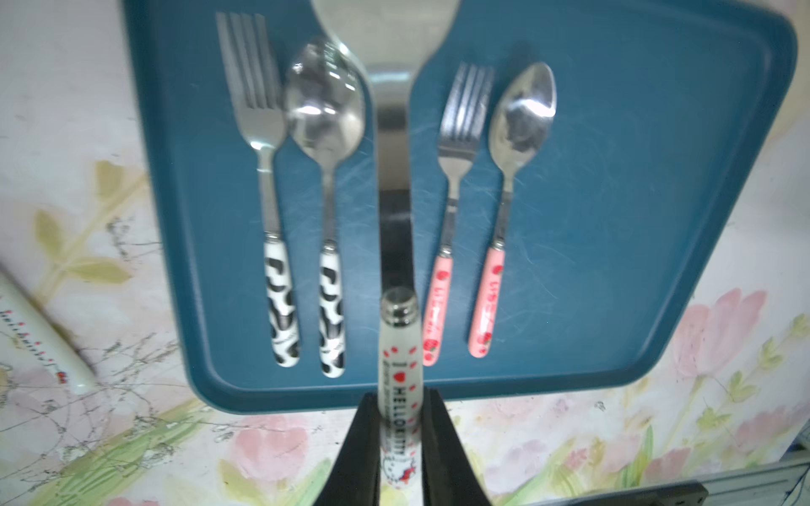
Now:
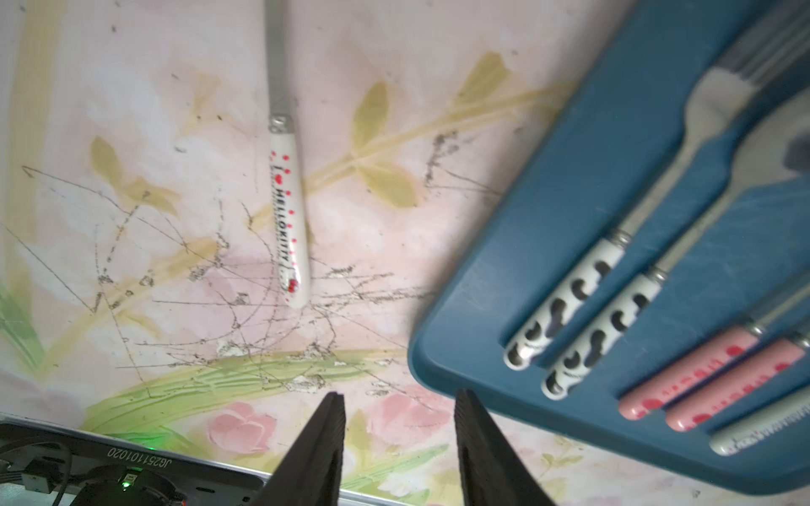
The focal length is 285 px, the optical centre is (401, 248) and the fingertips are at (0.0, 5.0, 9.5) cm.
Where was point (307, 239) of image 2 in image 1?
[64, 337]
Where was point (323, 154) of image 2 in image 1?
[34, 272]
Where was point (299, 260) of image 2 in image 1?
[57, 356]
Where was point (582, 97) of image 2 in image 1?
[167, 163]
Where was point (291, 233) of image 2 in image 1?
[32, 339]
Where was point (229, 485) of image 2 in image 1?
out of view
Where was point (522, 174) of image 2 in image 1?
[166, 226]
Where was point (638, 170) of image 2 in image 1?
[254, 186]
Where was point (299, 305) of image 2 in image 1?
[90, 391]
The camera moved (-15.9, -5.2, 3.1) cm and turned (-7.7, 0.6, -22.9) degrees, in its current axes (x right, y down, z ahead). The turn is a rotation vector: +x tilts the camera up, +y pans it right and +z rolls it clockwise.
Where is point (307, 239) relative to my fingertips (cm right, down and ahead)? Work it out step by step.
In image 1: (64, 337)
Lens distortion: small
Without the rotation = (64, 337) rotated by (7.7, -0.6, 22.9) degrees = (56, 160)
Shift in x = 56 - 307 = -251 px
Pixels from centre = 56 - 401 = -345 px
Depth = (focal length × move right - pixels from centre × move ahead) / shift = (285 × (-15.9) - (-345) × 3.1) / (-251) = (-4531.5 - (-1069.5)) / (-251) = -3462 / (-251) = 13.8 cm
Right of the camera = (x - centre x) × depth / focal length = (307 - 401) × 13.8 / 285 = -4.6 cm
Down from the camera = (y - centre y) × depth / focal length = (239 - 248) × 13.8 / 285 = -0.4 cm
From the fingertips = (right, down, depth) - fingertips = (-4.6, -0.4, 13.8) - (0.0, 5.0, 9.5) = (-4.6, -5.4, 4.3) cm
Between the fingers? no
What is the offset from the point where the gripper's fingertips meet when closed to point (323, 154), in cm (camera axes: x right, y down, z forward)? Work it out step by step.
In image 1: (34, 272)
Lens distortion: small
Without the rotation = (34, 272) rotated by (7.7, -0.6, 22.9) degrees = (42, 83)
Shift in x = 42 - 323 = -281 px
Pixels from centre = 42 - 401 = -359 px
Depth = (focal length × move right - pixels from centre × move ahead) / shift = (285 × (-15.9) - (-359) × 3.1) / (-281) = (-4531.5 - (-1112.9)) / (-281) = -3418.6 / (-281) = 12.2 cm
Right of the camera ≈ -3.3 cm
Down from the camera ≈ -3.8 cm
From the fingertips = (right, down, depth) - fingertips = (-3.3, -3.8, 12.2) - (0.0, 5.0, 9.5) = (-3.3, -8.8, 2.7) cm
Between the fingers? no
